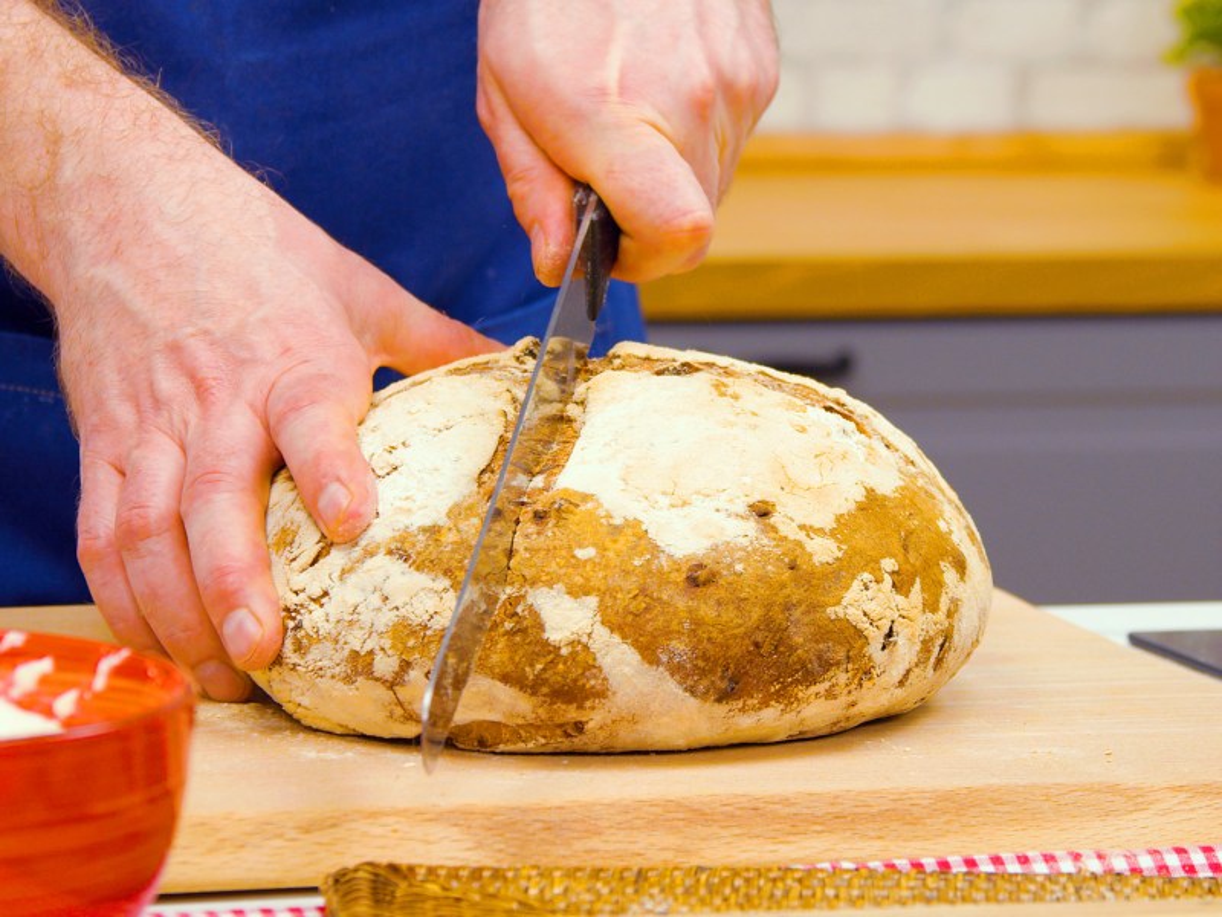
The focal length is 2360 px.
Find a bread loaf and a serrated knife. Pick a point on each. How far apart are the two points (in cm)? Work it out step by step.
Bread loaf: at (636, 561), depth ≈ 82.5 cm
Serrated knife: at (521, 465), depth ≈ 85.4 cm
Gap across the image ≈ 5.3 cm
Depth gap = 85.4 - 82.5 = 2.9 cm
Distance = √(gap across the image² + depth gap²) = √(5.3² + 2.9²) = 6.0 cm
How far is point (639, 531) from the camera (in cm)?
83.1
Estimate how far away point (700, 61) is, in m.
0.992
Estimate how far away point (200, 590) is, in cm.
85.9
